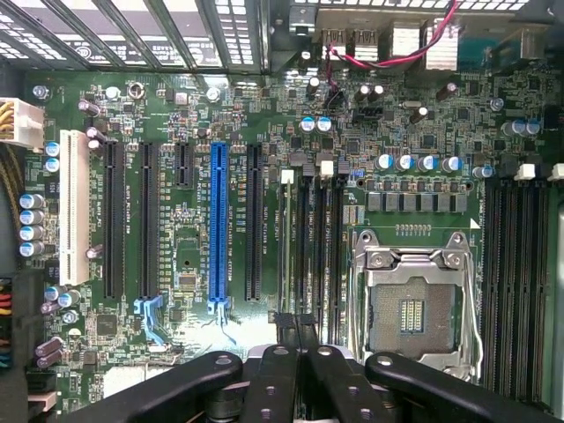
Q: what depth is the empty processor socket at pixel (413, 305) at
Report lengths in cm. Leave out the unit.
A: 21.0
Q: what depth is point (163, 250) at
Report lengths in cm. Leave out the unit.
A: 20.7
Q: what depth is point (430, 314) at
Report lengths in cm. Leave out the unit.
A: 21.0
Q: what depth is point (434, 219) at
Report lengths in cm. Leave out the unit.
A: 21.1
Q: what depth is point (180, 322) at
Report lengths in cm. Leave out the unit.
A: 20.8
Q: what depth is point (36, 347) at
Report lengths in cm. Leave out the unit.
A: 19.7
